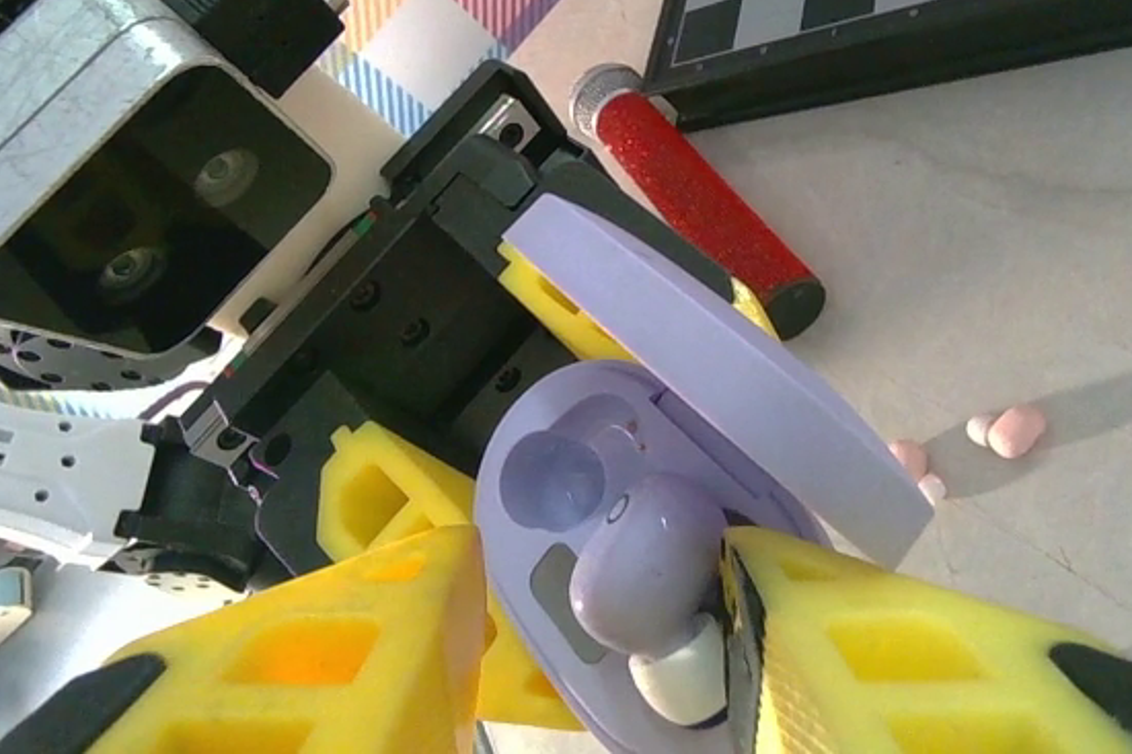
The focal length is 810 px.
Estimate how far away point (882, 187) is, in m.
0.398
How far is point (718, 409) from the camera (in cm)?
7.5
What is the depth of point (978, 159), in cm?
37.3
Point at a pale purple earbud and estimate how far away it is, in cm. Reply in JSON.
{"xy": [644, 574], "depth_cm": 9.3}
